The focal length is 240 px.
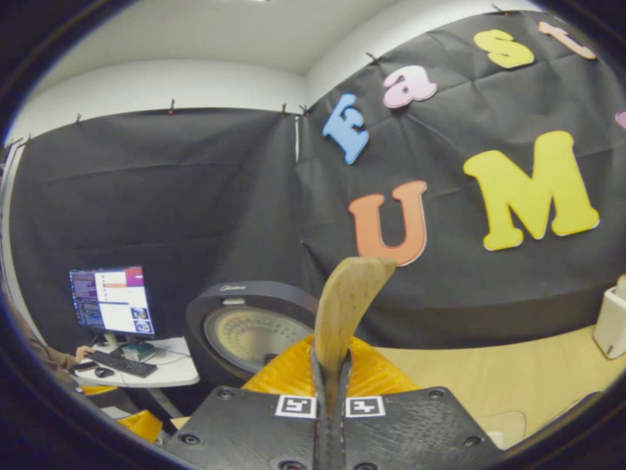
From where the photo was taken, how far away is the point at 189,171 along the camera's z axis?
1049 millimetres

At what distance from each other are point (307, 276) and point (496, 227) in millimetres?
870

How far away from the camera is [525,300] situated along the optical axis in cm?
41.9

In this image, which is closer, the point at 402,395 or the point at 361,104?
the point at 402,395

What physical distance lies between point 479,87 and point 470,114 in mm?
129

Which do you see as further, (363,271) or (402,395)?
(363,271)

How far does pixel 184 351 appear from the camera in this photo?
822 mm

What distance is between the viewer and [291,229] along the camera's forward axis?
3.842 ft

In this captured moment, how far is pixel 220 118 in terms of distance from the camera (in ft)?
3.758

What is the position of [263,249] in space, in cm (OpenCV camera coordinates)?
(-23.1, 7.4, 109.9)

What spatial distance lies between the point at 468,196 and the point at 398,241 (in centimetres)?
30.1

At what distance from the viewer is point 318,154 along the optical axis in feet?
3.783

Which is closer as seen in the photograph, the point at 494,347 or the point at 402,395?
the point at 402,395

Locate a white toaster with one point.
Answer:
(622, 315)

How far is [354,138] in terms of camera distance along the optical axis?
0.941 meters

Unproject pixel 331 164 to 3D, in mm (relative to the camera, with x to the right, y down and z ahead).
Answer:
(83, -379, 1083)

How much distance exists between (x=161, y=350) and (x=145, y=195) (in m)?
0.877

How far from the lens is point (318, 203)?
112.1 cm
